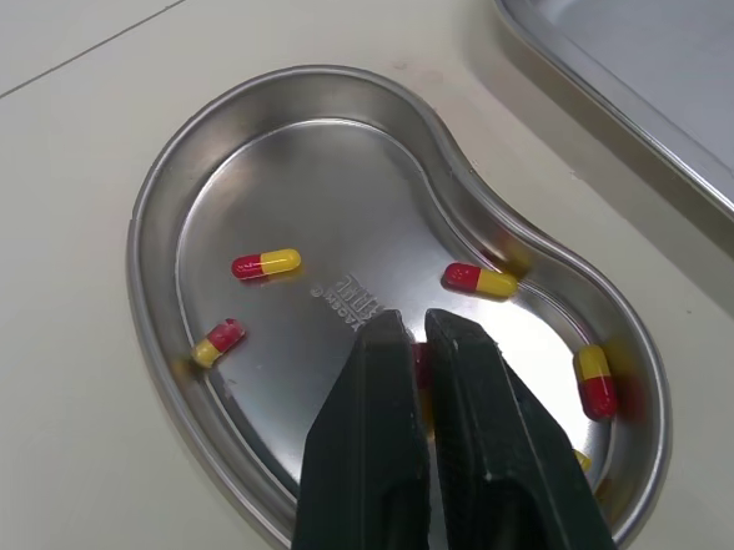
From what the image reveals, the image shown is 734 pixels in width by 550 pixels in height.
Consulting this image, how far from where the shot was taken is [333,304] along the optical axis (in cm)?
16.4

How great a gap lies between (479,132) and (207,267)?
111mm

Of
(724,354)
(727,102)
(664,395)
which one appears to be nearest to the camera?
(664,395)

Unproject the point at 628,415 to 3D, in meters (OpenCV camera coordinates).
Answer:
(0.070, 0.038, 0.131)

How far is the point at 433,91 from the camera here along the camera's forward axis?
0.198 metres

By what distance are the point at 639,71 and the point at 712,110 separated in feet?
0.097

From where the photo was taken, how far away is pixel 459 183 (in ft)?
0.520

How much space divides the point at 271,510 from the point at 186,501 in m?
0.039

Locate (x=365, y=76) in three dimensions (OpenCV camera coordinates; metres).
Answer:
(0.000, -0.069, 0.173)

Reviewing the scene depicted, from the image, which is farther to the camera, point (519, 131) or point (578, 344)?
point (519, 131)

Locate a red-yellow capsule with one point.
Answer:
[418,358]

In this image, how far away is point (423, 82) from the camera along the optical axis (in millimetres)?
200

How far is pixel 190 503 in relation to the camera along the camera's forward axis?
147mm

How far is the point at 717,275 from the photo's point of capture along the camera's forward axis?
15.5cm

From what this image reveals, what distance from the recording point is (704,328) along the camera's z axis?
0.490 ft

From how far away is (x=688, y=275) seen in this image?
0.156 meters

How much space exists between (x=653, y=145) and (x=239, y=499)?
155mm
